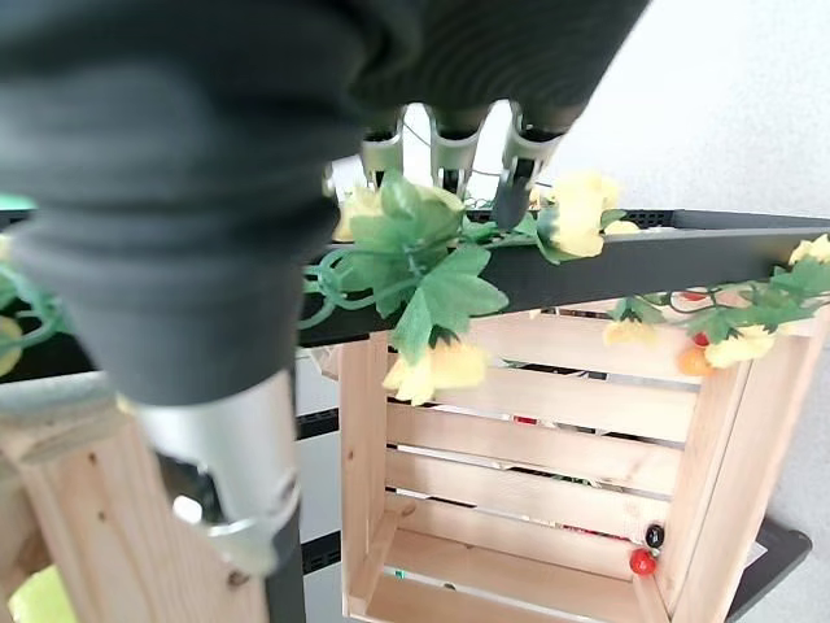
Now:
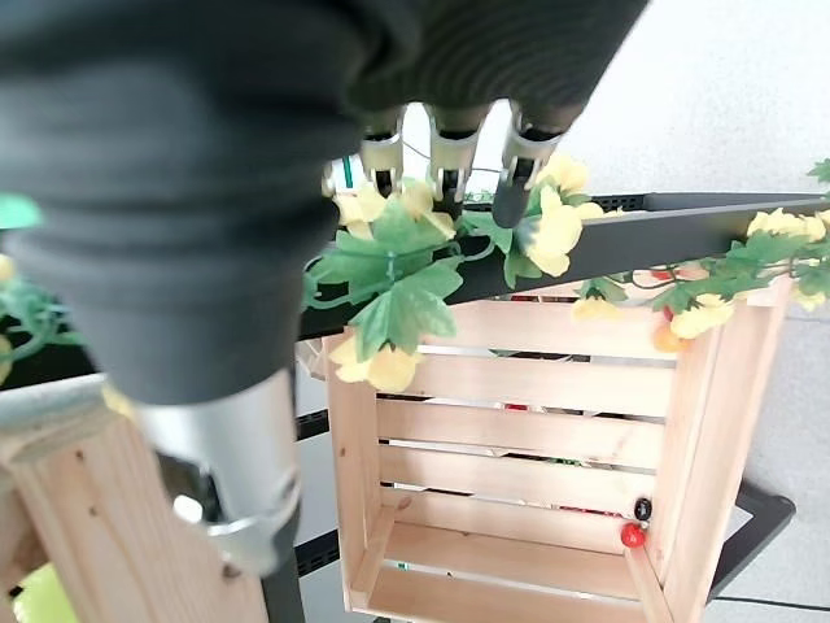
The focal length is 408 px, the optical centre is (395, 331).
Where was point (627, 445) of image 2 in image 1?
[641, 469]
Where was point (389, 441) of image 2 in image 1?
[397, 447]
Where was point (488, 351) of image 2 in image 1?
[499, 360]
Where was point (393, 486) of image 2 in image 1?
[397, 491]
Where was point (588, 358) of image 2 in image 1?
[604, 376]
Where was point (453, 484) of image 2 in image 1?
[457, 495]
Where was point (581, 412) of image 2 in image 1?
[593, 430]
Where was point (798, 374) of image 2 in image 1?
[824, 406]
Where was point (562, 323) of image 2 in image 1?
[579, 338]
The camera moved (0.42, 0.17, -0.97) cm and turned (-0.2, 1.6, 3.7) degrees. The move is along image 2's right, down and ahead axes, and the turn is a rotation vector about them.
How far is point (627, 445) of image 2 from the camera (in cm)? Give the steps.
Same point in image 1: (641, 469)
Lens distortion: small
Without the rotation = (641, 469) rotated by (0.2, -1.6, -3.7) degrees = (634, 450)
Disparity in x = 634 − 627 = 7 px, too small to triangulate
Estimated depth ≈ 55.1 cm
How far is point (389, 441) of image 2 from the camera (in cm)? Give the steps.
Same point in image 1: (397, 447)
Lens distortion: small
Without the rotation = (397, 447) rotated by (0.2, -1.6, -3.7) degrees = (393, 445)
Disparity in x = 393 − 389 = 4 px, too small to triangulate
Estimated depth ≈ 60.5 cm
